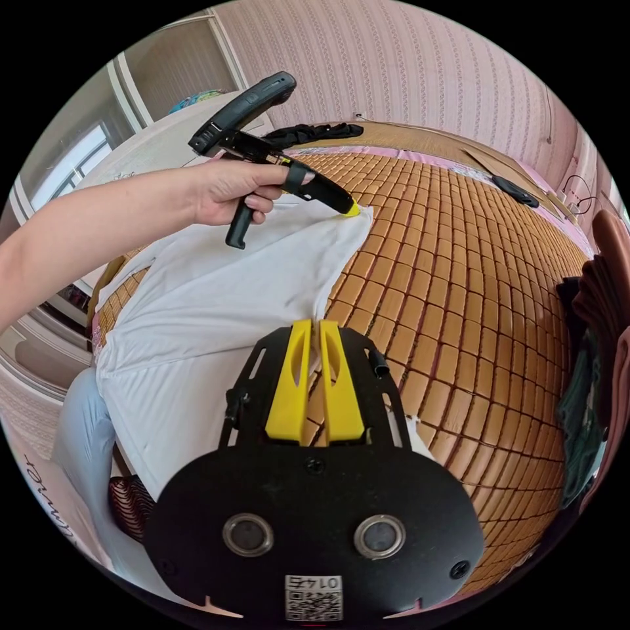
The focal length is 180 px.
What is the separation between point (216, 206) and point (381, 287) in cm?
19.9

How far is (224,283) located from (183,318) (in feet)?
0.253

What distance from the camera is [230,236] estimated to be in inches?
7.26

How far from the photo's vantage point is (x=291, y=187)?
163mm

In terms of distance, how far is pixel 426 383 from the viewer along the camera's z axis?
0.141 meters

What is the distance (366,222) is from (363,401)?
247 mm

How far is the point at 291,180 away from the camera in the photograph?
0.156m

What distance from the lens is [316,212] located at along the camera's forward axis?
0.272 metres

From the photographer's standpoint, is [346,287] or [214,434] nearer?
[214,434]

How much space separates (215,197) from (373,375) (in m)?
0.204

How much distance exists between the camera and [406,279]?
0.625 feet

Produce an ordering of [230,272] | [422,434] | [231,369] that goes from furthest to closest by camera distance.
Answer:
[230,272]
[231,369]
[422,434]

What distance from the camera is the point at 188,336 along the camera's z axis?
204 millimetres

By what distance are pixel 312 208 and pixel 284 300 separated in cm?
18.5

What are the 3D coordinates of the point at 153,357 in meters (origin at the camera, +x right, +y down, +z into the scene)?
(-0.230, 0.054, 0.205)

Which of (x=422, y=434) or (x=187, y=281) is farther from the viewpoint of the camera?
(x=187, y=281)

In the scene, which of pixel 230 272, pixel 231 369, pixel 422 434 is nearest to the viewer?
pixel 422 434

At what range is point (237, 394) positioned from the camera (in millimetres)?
69

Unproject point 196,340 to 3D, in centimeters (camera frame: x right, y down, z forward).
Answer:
(-14.2, 2.4, 19.9)

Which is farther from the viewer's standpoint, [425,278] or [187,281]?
[187,281]

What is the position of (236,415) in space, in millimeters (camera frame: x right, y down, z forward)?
(-29, 36, 62)

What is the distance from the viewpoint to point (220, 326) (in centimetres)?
20.5

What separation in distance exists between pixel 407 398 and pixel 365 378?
0.096 meters
